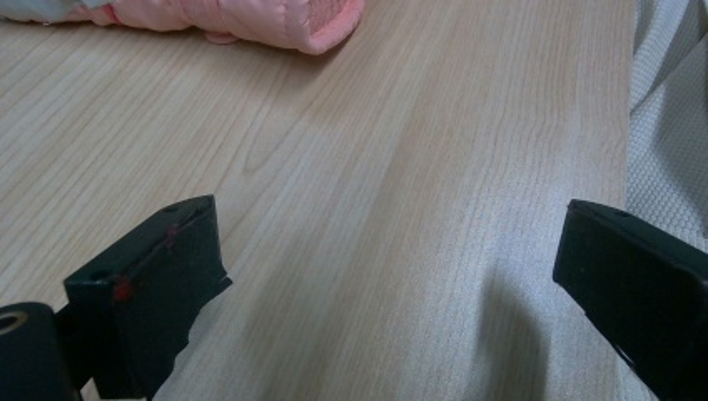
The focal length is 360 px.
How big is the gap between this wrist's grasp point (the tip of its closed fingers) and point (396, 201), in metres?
0.01

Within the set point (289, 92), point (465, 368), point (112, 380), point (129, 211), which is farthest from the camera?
point (289, 92)

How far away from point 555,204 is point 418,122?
5.6 cm

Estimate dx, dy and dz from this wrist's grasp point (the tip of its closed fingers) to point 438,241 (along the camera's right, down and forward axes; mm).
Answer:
(18, 6, 4)

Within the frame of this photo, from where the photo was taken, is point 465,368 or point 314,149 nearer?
point 465,368

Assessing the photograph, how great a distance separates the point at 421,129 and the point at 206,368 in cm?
10.7

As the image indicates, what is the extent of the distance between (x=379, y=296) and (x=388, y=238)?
0.76 inches

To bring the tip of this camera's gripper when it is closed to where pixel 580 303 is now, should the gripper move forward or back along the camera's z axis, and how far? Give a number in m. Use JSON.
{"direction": "back", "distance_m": 0.030}

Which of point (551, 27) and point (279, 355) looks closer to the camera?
point (279, 355)

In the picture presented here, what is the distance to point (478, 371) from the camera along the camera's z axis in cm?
9.9

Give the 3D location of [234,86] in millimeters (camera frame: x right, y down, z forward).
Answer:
(-50, -48, 152)

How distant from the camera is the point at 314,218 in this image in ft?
0.40

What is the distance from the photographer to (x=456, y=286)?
4.33 inches

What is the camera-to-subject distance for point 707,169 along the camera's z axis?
0.15 metres

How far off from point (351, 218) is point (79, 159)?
0.11m

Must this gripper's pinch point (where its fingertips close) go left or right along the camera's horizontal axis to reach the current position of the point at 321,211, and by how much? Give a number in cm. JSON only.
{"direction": "left", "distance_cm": 2.1}

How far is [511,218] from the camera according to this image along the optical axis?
0.394 feet

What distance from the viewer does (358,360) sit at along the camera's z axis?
10.1 centimetres

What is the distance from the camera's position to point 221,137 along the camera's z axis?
0.14 m

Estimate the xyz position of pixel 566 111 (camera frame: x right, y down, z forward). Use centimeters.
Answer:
(8.3, -3.5, 14.1)

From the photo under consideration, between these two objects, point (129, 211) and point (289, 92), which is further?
point (289, 92)

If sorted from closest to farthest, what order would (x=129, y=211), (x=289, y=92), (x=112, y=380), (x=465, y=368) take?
(x=112, y=380) < (x=465, y=368) < (x=129, y=211) < (x=289, y=92)

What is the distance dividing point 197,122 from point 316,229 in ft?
0.22

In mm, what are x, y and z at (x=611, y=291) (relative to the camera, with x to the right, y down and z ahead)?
(53, 19, 74)

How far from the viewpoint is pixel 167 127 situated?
0.14 metres

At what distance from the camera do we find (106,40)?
6.66 inches
